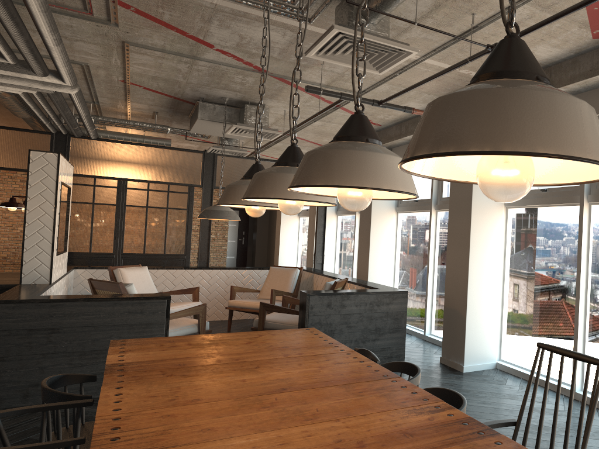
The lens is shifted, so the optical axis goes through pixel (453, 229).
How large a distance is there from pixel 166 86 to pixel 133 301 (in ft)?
9.56

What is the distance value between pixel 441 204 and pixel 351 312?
2.26 m

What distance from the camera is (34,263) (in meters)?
4.67

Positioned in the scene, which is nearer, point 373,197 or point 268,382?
point 373,197

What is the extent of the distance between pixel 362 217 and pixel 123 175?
3.73m

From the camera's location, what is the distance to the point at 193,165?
8.10 m

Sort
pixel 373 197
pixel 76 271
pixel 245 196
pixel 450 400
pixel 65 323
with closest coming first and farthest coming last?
1. pixel 373 197
2. pixel 245 196
3. pixel 450 400
4. pixel 65 323
5. pixel 76 271

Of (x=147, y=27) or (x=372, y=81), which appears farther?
(x=372, y=81)

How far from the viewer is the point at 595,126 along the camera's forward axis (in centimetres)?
72

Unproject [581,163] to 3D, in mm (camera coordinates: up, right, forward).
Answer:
(121, 234, 896)

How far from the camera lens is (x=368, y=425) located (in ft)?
5.47

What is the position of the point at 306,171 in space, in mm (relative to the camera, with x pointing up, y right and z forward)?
(150, -377, 1248)

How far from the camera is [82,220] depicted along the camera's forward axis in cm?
813

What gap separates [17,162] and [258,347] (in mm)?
6770

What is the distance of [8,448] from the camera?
1539 millimetres

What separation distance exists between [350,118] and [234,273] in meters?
7.23

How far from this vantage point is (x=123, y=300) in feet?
13.4

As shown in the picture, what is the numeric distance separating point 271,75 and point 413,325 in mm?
4043

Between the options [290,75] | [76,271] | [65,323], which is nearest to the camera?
[65,323]

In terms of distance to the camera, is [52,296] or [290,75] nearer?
[52,296]

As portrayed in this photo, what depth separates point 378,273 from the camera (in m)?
7.77

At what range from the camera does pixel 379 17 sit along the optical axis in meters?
3.21

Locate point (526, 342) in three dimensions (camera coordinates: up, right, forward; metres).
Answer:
(-1.23, 0.79, 5.28)
